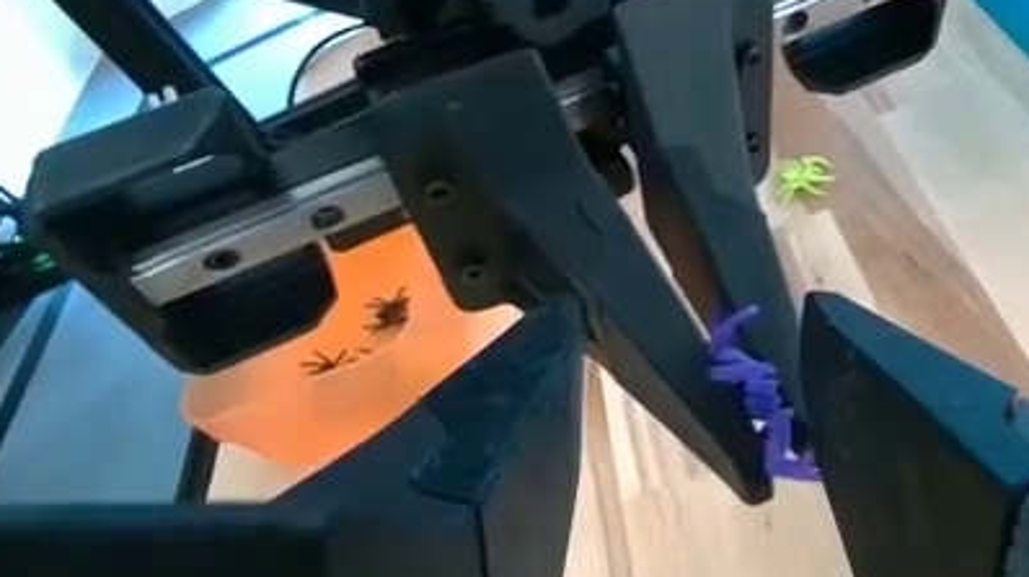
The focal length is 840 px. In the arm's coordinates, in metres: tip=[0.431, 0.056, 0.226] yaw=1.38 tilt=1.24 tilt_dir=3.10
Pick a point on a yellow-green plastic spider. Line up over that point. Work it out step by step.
Yellow-green plastic spider: at (805, 172)
Where the gripper would land: (738, 383)
Error right in the image ≈ -0.002 m
Error up in the image ≈ 0.267 m
Image right, in the arm's axes = (cos(yaw), sin(yaw)) = (cos(1.38), sin(1.38)) = (0.190, 0.982)
Image up, in the arm's axes = (-sin(yaw), cos(yaw)) = (-0.982, 0.190)
Move = error right · image right + error up · image up = -0.002 · (0.190, 0.982) + 0.267 · (-0.982, 0.190) = (-0.263, 0.049) m
Target = tip + move = (0.431, 0.056) + (-0.263, 0.049) = (0.168, 0.105) m
Length of the move = √((-0.263)² + 0.049²) = 0.268 m
Lined up before the move (within 0.02 m)? 0.268 ≥ 0.02, so no
